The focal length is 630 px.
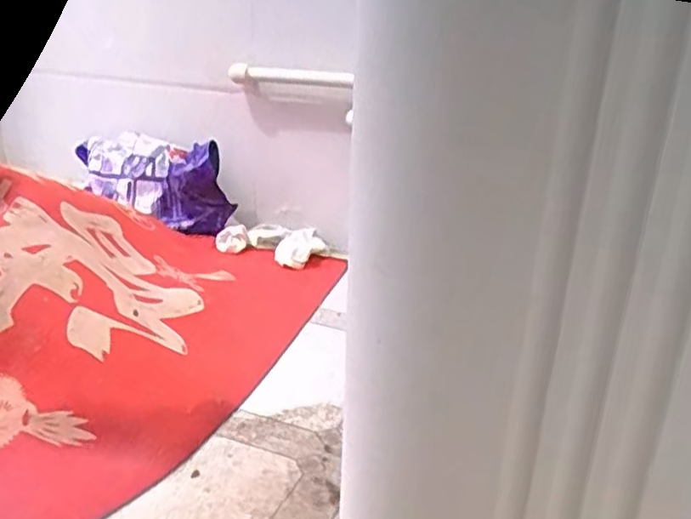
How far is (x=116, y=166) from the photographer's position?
4.512ft

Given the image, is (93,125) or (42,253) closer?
(42,253)

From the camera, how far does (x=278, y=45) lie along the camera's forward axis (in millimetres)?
1189

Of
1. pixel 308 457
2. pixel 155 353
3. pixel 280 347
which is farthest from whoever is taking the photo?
pixel 280 347

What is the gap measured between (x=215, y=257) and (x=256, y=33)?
1.445 ft

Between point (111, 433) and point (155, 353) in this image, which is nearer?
point (111, 433)

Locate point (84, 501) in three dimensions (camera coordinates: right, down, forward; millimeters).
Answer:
(-259, 240, 626)

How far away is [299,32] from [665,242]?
1.04 meters

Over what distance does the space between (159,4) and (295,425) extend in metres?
1.02

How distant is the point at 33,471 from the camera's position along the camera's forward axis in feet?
2.17

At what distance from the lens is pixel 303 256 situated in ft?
3.94

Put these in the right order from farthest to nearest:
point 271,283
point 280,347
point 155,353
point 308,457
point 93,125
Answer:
1. point 93,125
2. point 271,283
3. point 280,347
4. point 155,353
5. point 308,457

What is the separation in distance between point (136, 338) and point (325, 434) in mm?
260

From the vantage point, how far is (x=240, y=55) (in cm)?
125.0

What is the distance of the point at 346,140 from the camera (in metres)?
1.13

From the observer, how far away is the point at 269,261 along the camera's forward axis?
1.21 meters

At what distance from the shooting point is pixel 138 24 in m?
1.39

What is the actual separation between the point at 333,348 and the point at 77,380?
37.5cm

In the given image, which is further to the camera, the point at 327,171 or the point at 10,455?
the point at 327,171

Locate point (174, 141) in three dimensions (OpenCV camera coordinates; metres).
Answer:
(-0.379, -0.261, 1.396)

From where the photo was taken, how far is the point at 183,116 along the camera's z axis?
138.7cm

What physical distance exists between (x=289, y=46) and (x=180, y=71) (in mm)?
333

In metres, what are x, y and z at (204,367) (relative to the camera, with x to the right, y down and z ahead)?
(-0.180, 0.138, 0.803)
